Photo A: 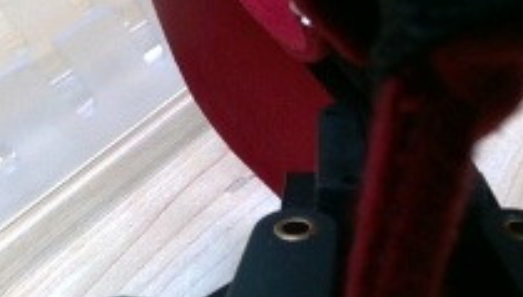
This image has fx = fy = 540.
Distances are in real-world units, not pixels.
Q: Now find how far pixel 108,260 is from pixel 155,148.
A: Approx. 5.7 cm.
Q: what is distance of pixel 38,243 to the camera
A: Approx. 24.3 cm.
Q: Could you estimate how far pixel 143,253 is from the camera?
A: Approx. 23.1 cm.
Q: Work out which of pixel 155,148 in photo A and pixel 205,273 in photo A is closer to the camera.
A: Pixel 205,273 in photo A.
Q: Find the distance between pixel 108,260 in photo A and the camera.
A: Approx. 23.1 cm.
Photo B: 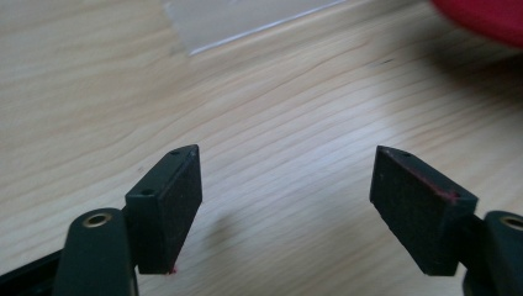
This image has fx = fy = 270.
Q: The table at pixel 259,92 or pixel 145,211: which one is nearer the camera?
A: Pixel 145,211.
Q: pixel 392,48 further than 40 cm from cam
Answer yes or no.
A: No.
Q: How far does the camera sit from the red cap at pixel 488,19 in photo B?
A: Approx. 13.5 cm.
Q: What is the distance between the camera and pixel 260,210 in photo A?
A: Approx. 23.2 cm.
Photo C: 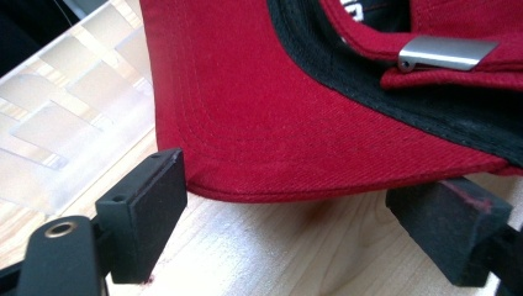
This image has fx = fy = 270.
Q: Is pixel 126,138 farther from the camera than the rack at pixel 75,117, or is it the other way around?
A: Pixel 126,138.
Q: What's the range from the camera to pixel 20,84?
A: Approx. 19.3 cm.
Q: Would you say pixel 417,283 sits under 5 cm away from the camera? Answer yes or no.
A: No.
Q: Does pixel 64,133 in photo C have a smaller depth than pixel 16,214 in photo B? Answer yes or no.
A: No.
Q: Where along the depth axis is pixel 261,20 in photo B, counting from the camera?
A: Approx. 18.6 cm.
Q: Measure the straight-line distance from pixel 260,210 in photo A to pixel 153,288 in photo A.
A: Approx. 5.2 cm.
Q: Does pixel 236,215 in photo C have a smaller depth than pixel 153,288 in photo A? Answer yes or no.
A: Yes.
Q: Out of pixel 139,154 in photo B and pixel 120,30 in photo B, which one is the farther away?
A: Pixel 120,30 in photo B.
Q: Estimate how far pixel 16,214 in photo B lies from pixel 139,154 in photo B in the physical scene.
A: Approx. 5.9 cm.
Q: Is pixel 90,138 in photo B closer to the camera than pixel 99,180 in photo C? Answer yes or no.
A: Yes.
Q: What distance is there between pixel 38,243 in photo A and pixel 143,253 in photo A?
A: Approx. 4.7 cm.
